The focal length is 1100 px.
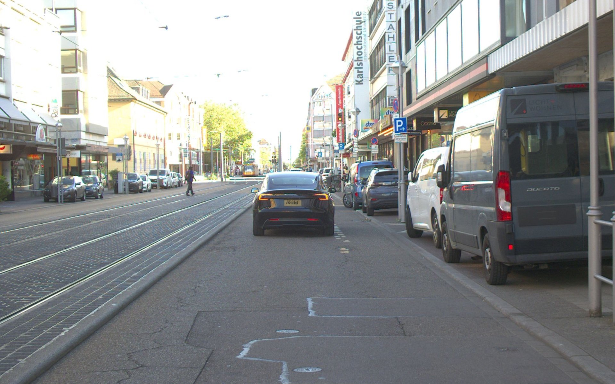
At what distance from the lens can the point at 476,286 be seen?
14.1 metres

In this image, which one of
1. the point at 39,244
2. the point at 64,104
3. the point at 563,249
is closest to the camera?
the point at 563,249

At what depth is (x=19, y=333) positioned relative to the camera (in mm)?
9628

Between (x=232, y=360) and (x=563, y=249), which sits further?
(x=563, y=249)

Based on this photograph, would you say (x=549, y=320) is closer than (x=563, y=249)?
Yes

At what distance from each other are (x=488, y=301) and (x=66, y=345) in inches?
219

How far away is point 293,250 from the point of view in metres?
20.0

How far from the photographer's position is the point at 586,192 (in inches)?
511

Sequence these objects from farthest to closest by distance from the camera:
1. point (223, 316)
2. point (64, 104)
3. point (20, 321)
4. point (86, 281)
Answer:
point (64, 104), point (86, 281), point (223, 316), point (20, 321)

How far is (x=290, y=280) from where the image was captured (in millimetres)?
14839

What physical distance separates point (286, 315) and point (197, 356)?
8.33ft

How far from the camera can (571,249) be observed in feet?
42.9

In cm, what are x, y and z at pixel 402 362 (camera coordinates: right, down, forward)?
(76, 137, 864)

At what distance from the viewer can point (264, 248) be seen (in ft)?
67.8

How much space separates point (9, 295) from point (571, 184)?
6.72 meters

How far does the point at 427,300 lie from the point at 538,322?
6.85ft

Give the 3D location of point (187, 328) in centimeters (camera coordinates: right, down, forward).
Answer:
(-112, 132, 1038)

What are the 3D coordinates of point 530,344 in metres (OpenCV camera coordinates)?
(1.99, 1.37, 9.69)

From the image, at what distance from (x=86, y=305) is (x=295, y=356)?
3.26 m

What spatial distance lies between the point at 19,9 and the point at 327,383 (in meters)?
60.7

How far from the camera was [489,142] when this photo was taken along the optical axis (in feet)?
43.5

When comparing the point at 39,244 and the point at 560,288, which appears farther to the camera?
the point at 39,244

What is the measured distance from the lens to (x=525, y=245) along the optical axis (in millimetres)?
12959
